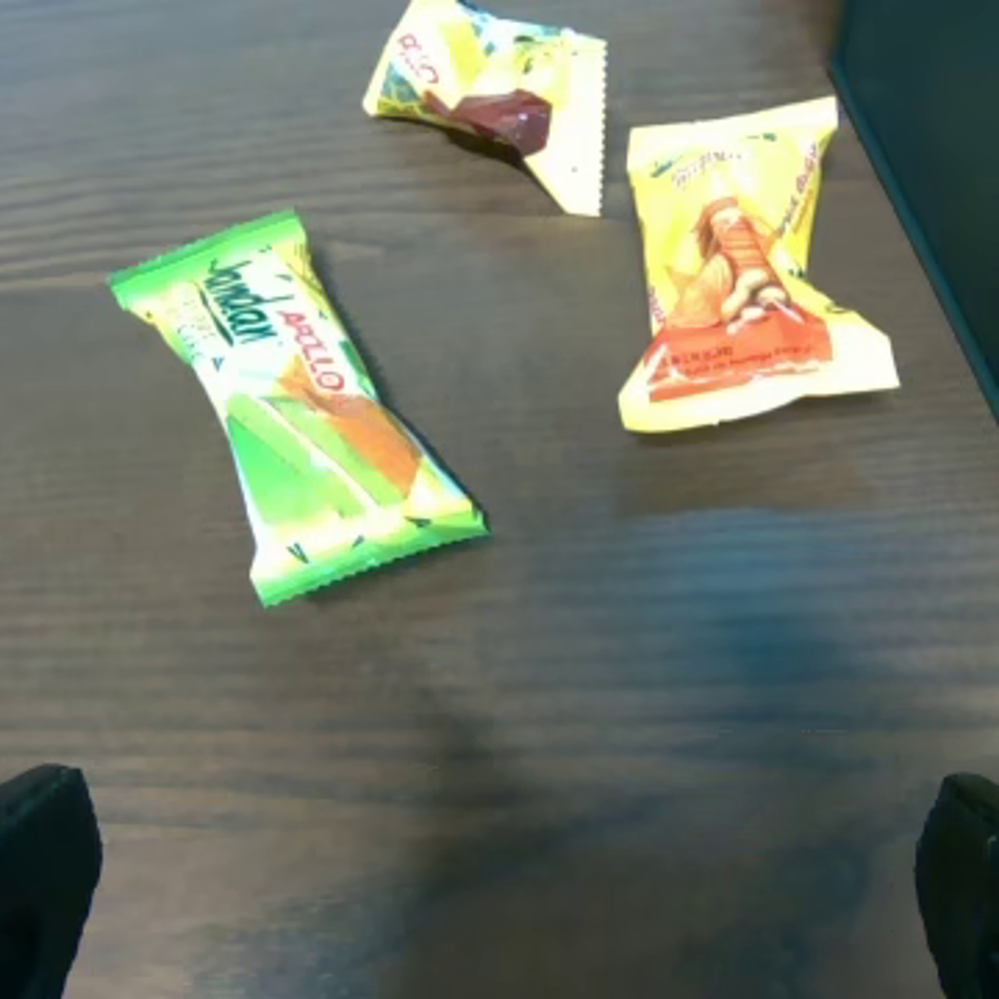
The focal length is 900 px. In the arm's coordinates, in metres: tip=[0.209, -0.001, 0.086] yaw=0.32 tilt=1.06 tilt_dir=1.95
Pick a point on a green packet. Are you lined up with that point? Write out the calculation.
Green packet: at (356, 500)
Going straight down, the gripper lands at: (552, 958)
Gap right in the picture ≈ -0.041 m
Gap up in the picture ≈ 0.095 m
Picture right, in the arm's axes = (cos(yaw), sin(yaw)) = (cos(0.32), sin(0.32)) = (0.949, 0.315)
Picture up, in the arm's axes = (-sin(yaw), cos(yaw)) = (-0.315, 0.949)
Move = gap right × picture right + gap up × picture up = -0.041 × (0.949, 0.315) + 0.095 × (-0.315, 0.949) = (-0.069, 0.077) m
Goal = tip + move = (0.209, -0.001) + (-0.069, 0.077) = (0.140, 0.076) m
Distance to move = √((-0.069)² + 0.077²) = 0.103 m
Lined up (within 0.02 m)? 0.103 ≥ 0.02, so no
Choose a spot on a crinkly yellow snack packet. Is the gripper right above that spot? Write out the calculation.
Crinkly yellow snack packet: at (498, 79)
Going straight down, the gripper lands at: (552, 958)
Gap right in the picture ≈ -0.008 m
Gap up in the picture ≈ 0.250 m
Picture right, in the arm's axes = (cos(yaw), sin(yaw)) = (cos(0.32), sin(0.32)) = (0.949, 0.315)
Picture up, in the arm's axes = (-sin(yaw), cos(yaw)) = (-0.315, 0.949)
Move = gap right × picture right + gap up × picture up = -0.008 × (0.949, 0.315) + 0.250 × (-0.315, 0.949) = (-0.086, 0.235) m
Goal = tip + move = (0.209, -0.001) + (-0.086, 0.235) = (0.123, 0.234) m
Distance to move = √((-0.086)² + 0.235²) = 0.250 m
Lined up (within 0.02 m)? 0.250 ≥ 0.02, so no
